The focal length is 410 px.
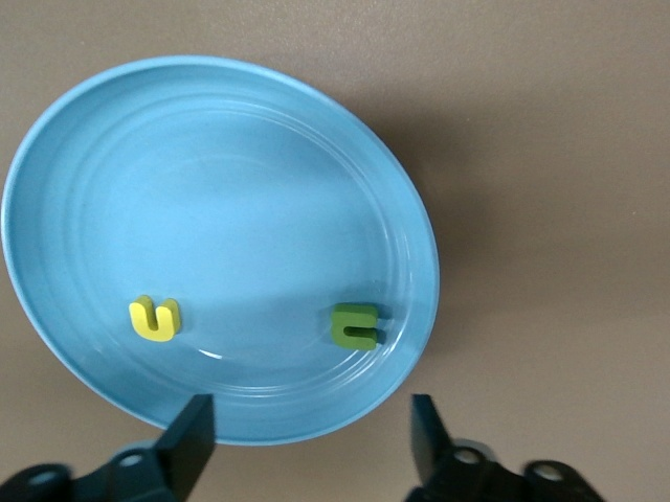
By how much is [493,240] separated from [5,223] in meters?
0.22

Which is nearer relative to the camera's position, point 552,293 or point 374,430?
point 552,293

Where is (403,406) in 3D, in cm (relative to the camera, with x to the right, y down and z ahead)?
(3.9, 9.1, 24.3)

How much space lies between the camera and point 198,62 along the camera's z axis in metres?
0.14

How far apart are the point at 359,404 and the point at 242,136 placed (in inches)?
5.69

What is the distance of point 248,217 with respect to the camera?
0.19 m

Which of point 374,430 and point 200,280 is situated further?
point 374,430

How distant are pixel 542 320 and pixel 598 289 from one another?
31 mm

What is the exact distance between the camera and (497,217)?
0.633 feet

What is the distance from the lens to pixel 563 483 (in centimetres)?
9.5

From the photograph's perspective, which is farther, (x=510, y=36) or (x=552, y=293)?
(x=552, y=293)

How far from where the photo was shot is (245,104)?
0.540ft

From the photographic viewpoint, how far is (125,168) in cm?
18.2

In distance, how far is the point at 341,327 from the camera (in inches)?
8.08

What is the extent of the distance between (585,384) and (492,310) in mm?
79

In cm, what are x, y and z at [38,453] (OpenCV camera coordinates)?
(-20.1, 13.3, 27.0)

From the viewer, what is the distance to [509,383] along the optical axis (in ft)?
0.77

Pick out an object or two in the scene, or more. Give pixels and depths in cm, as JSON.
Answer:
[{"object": "blue plate", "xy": [231, 209], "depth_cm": 18.9}, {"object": "olive-green letter", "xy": [356, 325], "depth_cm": 20.4}]
